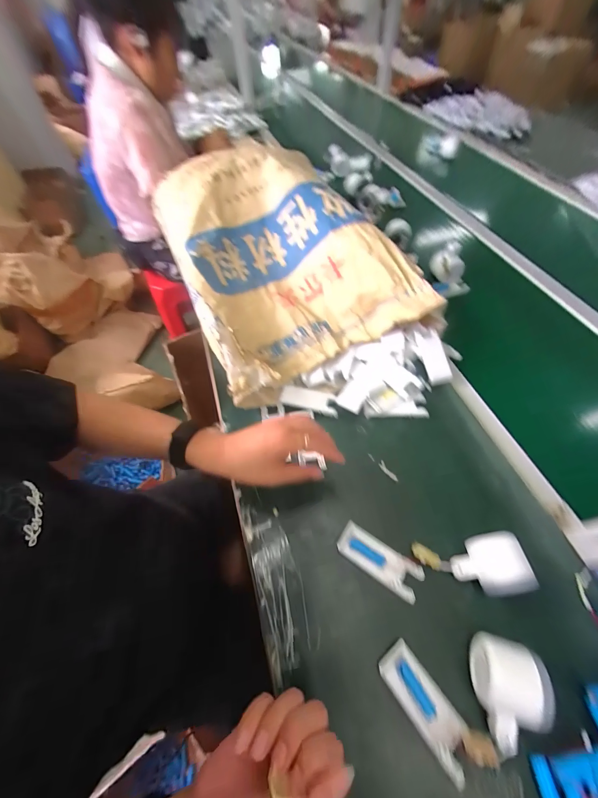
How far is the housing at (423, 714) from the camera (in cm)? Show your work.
Endpoints: (379, 661), (464, 786)
Real size: about 15.7 cm
Size in the image = sqrt((464 - 379)^2 + (786 - 661)^2) = 151 px
Focal length: about 300 px
Depth = focal length * real size / size in the image = 300 * 15.7 / 151 = 31.2 cm
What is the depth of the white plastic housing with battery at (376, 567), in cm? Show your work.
Endpoints: (337, 540), (415, 597)
Real size: about 12.4 cm
Size in the image = sqrt((415 - 337)^2 + (597 - 540)^2) = 97 px
Depth = focal length * real size / size in the image = 300 * 12.4 / 97 = 38.4 cm
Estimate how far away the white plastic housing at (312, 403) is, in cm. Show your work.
Endpoints: (279, 397), (336, 409)
Real size: about 9.9 cm
Size in the image = sqrt((336 - 279)^2 + (409 - 397)^2) = 58 px
Depth = focal length * real size / size in the image = 300 * 9.9 / 58 = 51.2 cm
